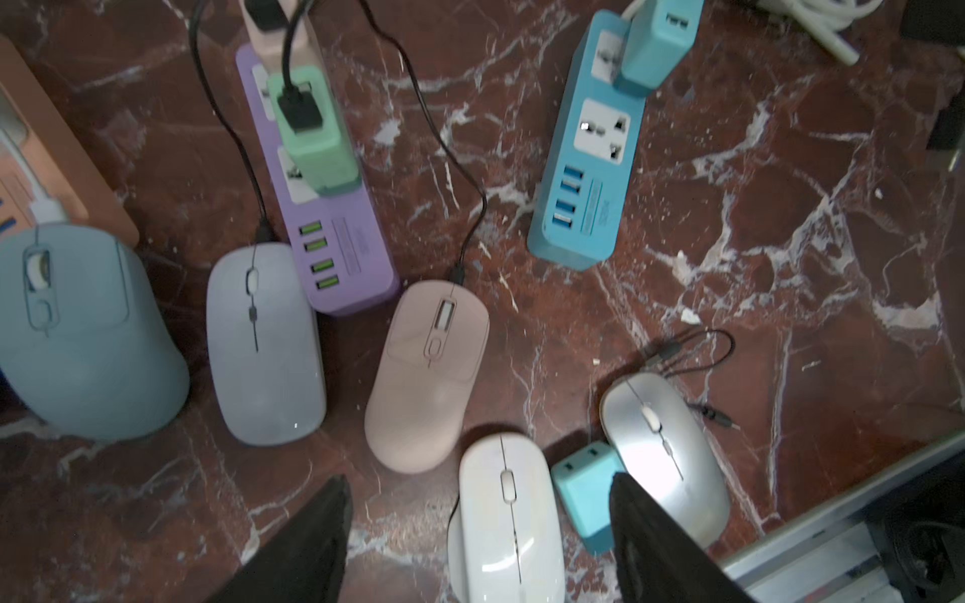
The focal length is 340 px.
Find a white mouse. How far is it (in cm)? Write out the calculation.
Location: (263, 329)
Endpoints: (250, 247), (276, 444)
Apparent size = √((276 - 250)² + (444 - 247)²) = 199 px
Real size ≈ 10.9 cm
Depth = focal length · real size / apparent size = 340 · 10.9 / 199 = 18.6 cm
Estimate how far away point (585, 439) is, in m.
0.230
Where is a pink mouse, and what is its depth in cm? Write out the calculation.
Location: (440, 321)
Endpoints: (380, 364), (471, 390)
Apparent size = √((471 - 380)² + (390 - 364)²) = 95 px
Real size ≈ 5.4 cm
Depth = focal length · real size / apparent size = 340 · 5.4 / 95 = 19.3 cm
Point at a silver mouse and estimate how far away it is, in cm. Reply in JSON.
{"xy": [651, 430], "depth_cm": 21.2}
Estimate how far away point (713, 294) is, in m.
0.252
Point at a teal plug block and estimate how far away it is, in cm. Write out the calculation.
Location: (319, 149)
Endpoints: (282, 142), (343, 122)
Apparent size = √((343 - 282)² + (142 - 122)²) = 64 px
Real size ≈ 2.8 cm
Depth = focal length · real size / apparent size = 340 · 2.8 / 64 = 14.9 cm
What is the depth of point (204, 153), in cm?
22.2
